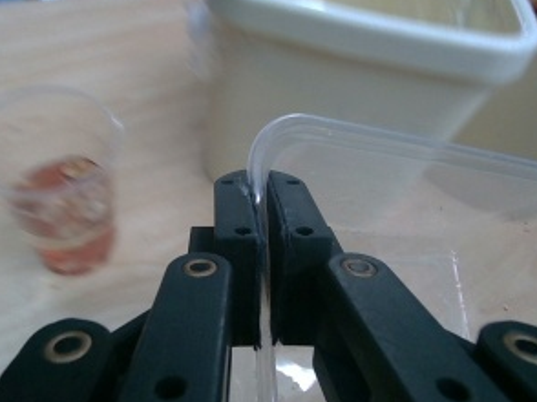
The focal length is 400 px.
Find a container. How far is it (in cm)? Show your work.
Pixel: (389, 48)
Edges: (209, 75), (533, 51)
Span in pixels = √((533 - 209)² + (75 - 51)²) = 325 px
Physical span ≈ 15.1 cm
Depth = focal length × physical span / span in pixels = 400 × 15.1 / 325 = 18.6 cm
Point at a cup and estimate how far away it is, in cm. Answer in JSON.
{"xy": [41, 136], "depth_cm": 30.6}
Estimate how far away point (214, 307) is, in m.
0.062
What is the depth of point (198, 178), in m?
0.297
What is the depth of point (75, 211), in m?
0.197
